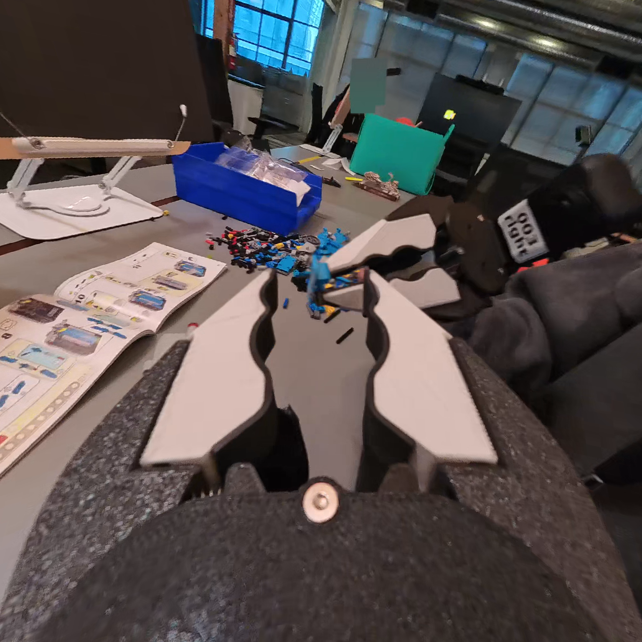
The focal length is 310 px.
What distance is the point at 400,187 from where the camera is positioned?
1467 millimetres

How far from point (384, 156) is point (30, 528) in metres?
1.577

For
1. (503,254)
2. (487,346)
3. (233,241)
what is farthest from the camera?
(233,241)

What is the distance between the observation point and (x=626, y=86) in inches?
180.60

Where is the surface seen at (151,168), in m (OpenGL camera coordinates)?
(-0.438, 0.394, -0.778)

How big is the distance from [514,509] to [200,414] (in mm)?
64

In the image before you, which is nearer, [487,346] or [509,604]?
[509,604]

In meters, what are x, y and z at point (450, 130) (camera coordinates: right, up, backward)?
(0.595, 0.880, -1.363)

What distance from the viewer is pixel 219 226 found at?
623 millimetres

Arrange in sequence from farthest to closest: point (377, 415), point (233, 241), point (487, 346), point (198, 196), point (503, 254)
point (198, 196) → point (233, 241) → point (487, 346) → point (503, 254) → point (377, 415)

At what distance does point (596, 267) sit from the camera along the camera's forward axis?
1.104 ft

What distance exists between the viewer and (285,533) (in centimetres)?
5.0

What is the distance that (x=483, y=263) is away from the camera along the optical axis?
222 mm

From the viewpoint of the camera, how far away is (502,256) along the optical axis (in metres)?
0.233

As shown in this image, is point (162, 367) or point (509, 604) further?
point (162, 367)

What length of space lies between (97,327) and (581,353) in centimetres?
51.1

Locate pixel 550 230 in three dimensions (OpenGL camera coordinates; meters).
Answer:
(0.147, 0.058, -0.194)

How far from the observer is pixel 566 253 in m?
1.400

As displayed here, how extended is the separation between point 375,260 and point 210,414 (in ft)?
0.478

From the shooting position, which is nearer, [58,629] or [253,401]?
[58,629]

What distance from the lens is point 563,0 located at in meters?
3.553

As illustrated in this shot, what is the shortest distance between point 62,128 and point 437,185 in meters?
3.221

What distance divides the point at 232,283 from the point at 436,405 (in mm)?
445
